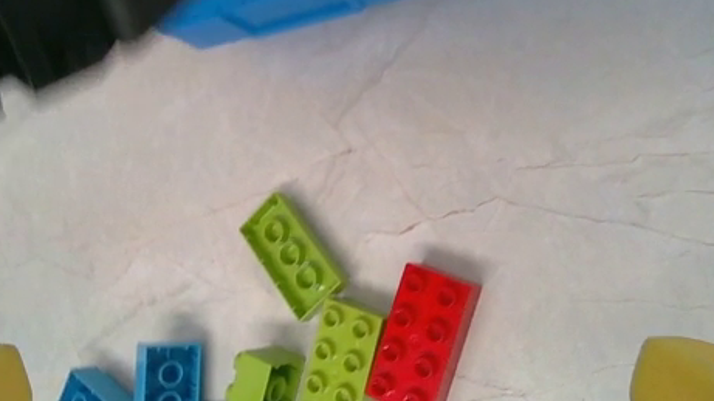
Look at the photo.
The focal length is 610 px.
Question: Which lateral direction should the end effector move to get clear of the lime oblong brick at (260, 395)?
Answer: right

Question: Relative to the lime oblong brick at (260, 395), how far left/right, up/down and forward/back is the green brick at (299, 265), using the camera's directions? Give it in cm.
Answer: right: 1.8 centimetres, up: 5.6 centimetres, forward: 2.9 centimetres

